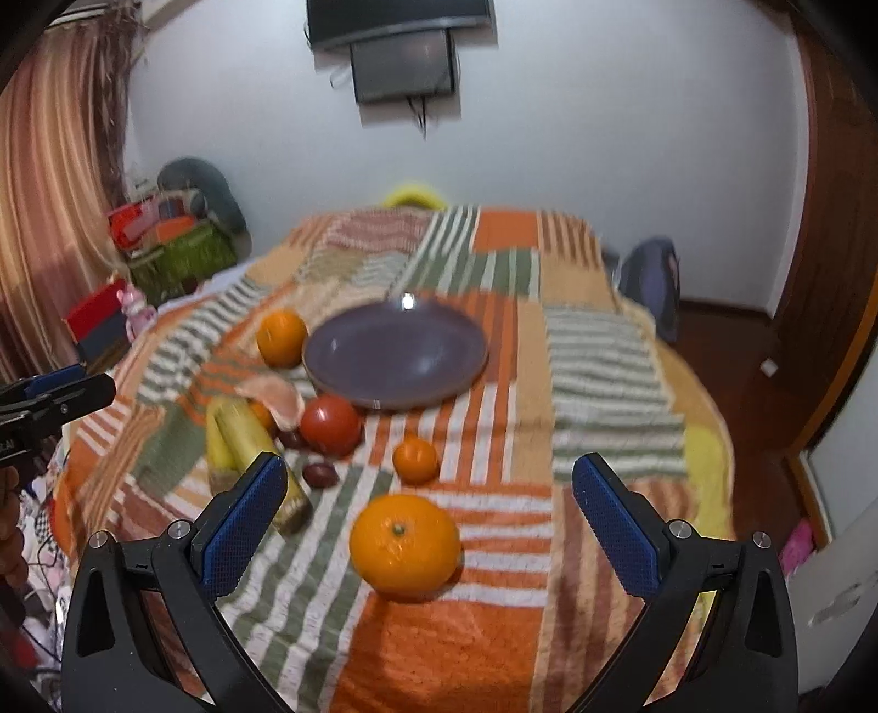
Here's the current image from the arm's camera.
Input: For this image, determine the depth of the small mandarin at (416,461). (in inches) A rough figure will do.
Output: About 9 inches from the camera.
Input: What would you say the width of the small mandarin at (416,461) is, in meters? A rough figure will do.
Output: I'd put it at 0.03 meters.
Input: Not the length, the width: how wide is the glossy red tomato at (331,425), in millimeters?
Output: 52 millimeters wide.
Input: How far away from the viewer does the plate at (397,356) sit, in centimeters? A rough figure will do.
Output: Somewhere near 36 centimeters.
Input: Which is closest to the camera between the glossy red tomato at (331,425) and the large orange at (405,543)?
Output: Looks like the large orange.
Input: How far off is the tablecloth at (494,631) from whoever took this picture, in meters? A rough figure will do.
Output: 0.15 meters, roughly.
